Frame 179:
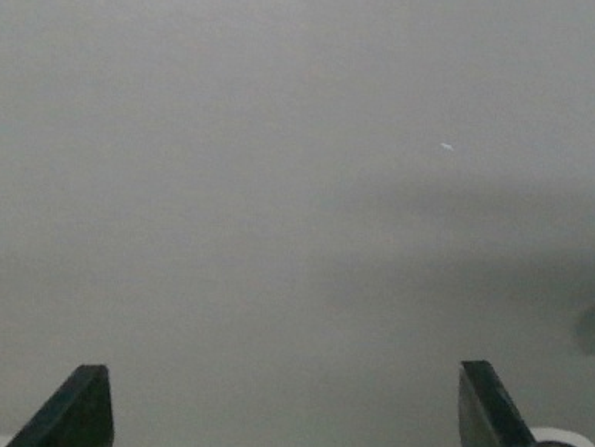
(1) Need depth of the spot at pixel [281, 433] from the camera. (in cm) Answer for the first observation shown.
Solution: 67.1
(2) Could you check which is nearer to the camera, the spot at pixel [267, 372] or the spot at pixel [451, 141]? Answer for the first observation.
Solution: spot at pixel [451, 141]
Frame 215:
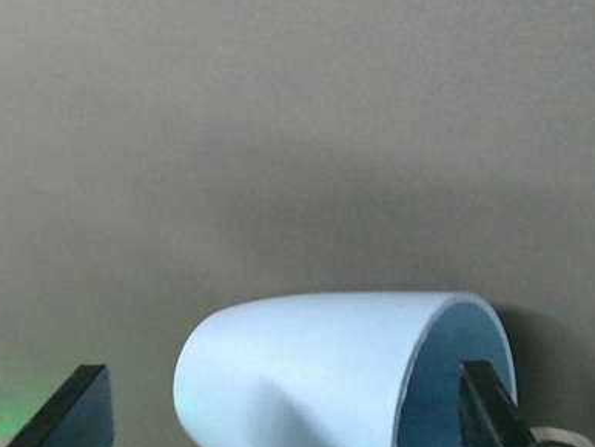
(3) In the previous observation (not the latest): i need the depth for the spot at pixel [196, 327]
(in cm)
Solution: 64.1
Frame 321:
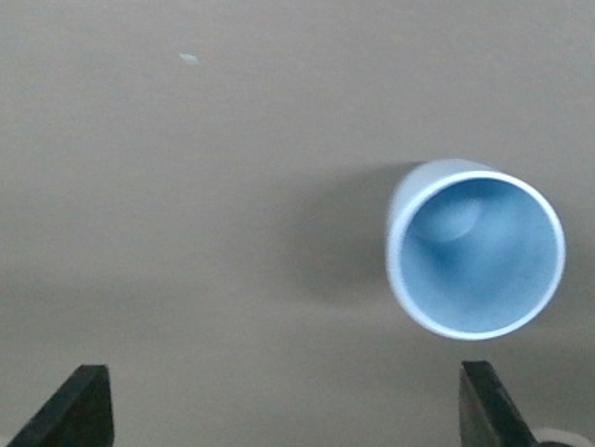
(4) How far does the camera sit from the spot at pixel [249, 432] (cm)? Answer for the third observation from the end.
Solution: 67.4
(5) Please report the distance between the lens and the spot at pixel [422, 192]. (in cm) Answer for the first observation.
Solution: 57.9
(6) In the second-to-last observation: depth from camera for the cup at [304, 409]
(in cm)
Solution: 16.6
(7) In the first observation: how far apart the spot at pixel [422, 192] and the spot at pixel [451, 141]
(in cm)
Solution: 5.6
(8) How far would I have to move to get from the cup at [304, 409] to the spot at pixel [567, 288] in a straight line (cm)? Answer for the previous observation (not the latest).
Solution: 9.1
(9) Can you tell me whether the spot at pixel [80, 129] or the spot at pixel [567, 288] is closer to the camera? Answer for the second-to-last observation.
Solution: spot at pixel [567, 288]
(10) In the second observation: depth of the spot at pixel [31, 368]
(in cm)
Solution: 39.6
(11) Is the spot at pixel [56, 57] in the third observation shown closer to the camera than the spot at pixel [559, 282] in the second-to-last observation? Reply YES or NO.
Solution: NO
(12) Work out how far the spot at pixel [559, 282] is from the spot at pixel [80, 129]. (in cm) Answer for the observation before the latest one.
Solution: 25.1
